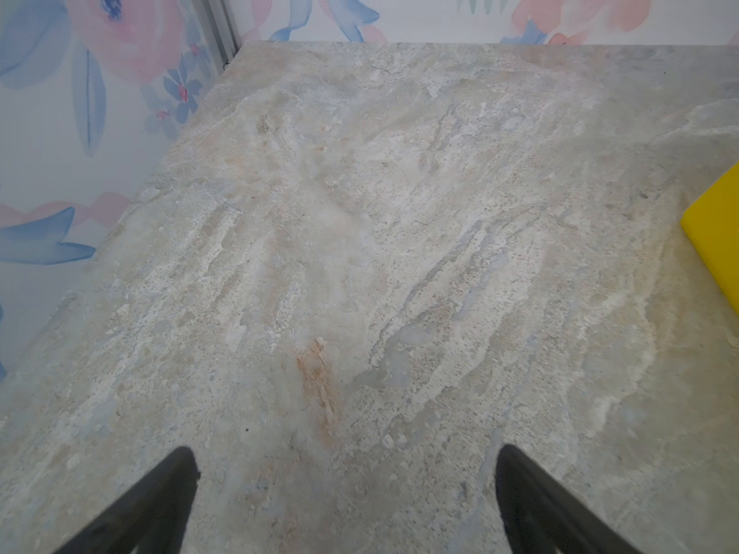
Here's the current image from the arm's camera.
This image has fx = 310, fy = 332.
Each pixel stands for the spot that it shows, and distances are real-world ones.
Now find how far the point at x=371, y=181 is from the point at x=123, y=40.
Roughly 28.4 cm.

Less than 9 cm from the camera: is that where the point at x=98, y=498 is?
No.

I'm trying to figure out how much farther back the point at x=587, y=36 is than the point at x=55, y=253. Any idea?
Estimated 13.4 cm.

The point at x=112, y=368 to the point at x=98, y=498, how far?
About 6.8 cm, straight-line.

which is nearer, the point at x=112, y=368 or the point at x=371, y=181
That would be the point at x=112, y=368.

